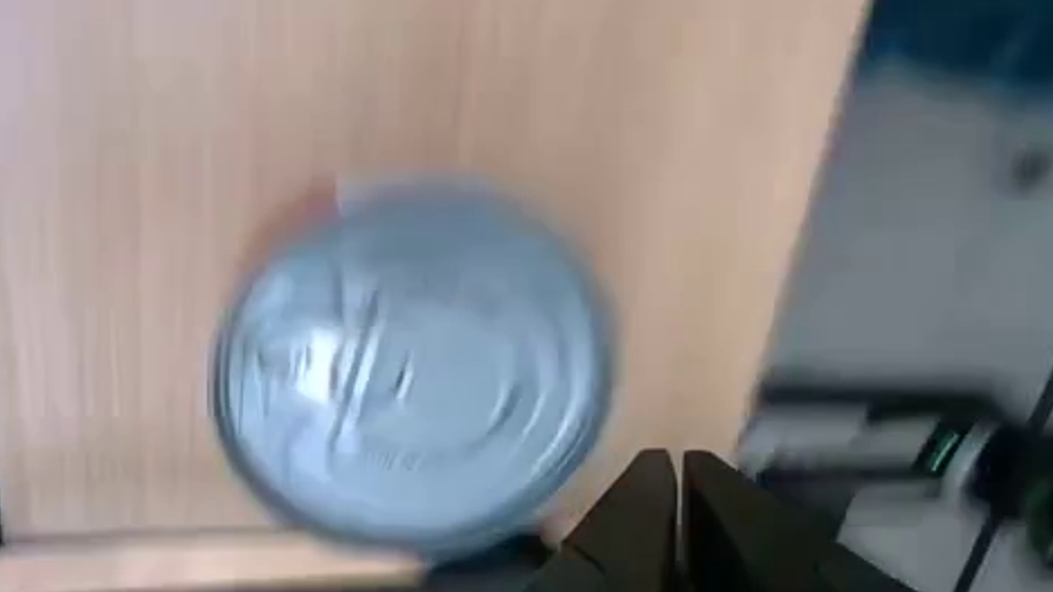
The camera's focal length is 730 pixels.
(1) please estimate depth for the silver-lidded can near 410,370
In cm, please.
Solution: Approx. 15.3 cm
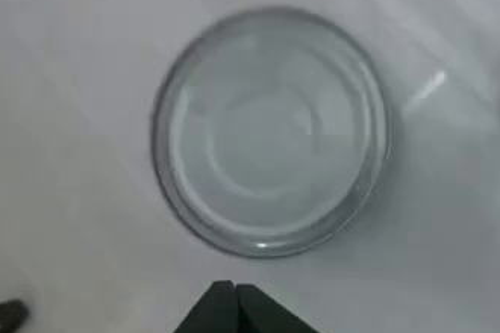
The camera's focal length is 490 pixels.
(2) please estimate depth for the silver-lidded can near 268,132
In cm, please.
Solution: Approx. 16.9 cm
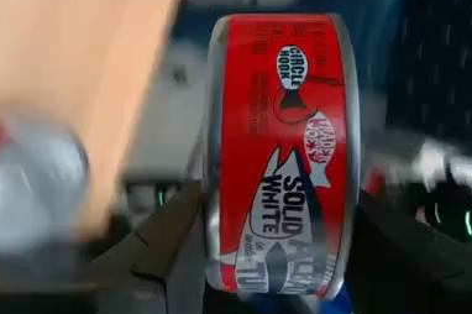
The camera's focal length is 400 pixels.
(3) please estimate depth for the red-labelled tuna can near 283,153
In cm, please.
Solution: Approx. 8.5 cm
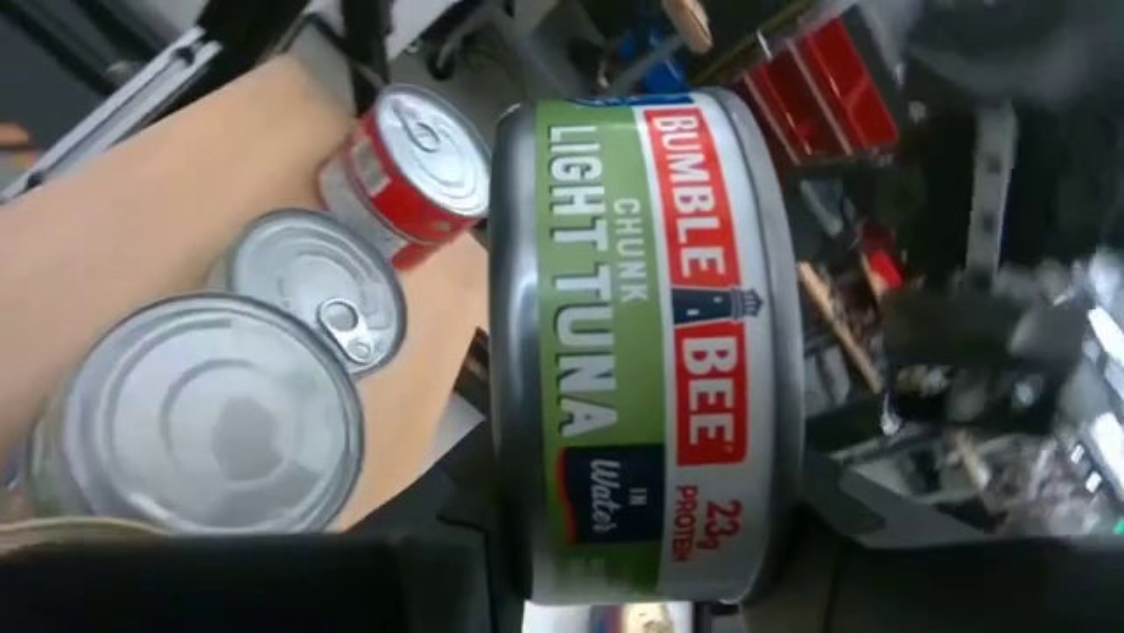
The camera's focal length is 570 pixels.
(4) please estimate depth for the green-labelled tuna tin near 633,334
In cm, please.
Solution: Approx. 6.5 cm
